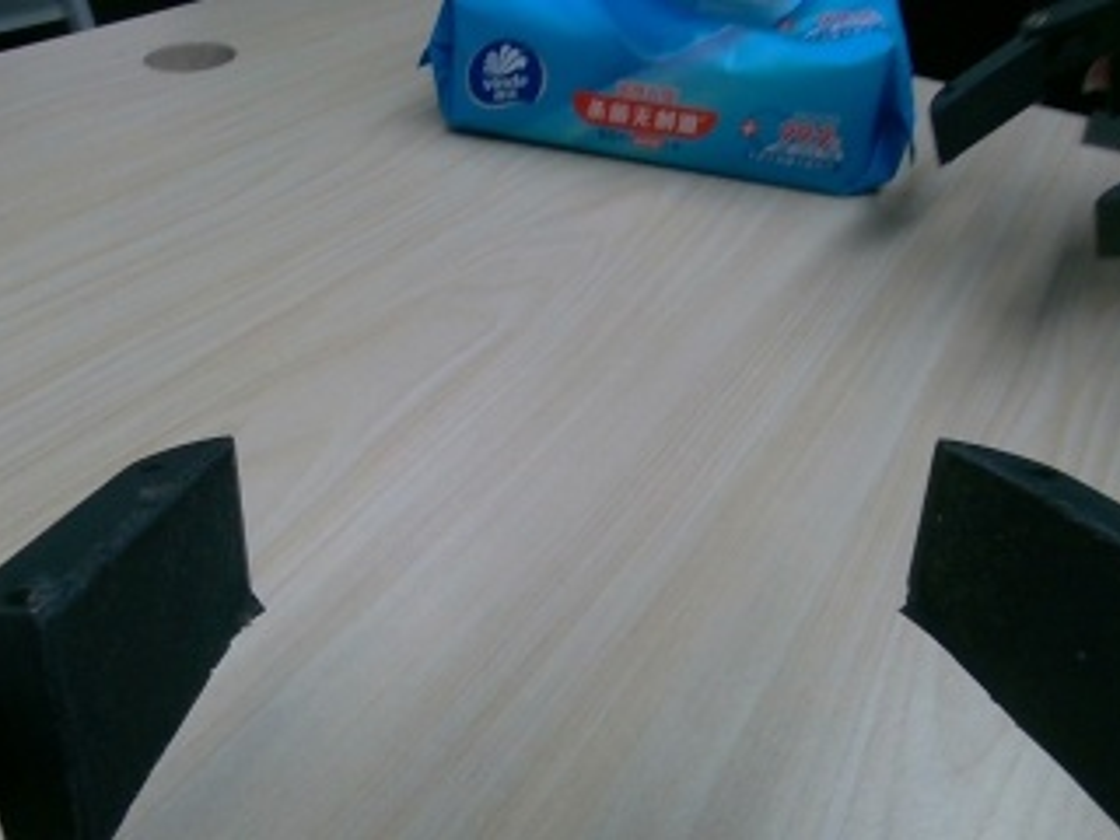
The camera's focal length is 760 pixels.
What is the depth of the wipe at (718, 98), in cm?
31.9
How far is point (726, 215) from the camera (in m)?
0.311
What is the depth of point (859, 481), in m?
0.207
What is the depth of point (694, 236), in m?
0.298
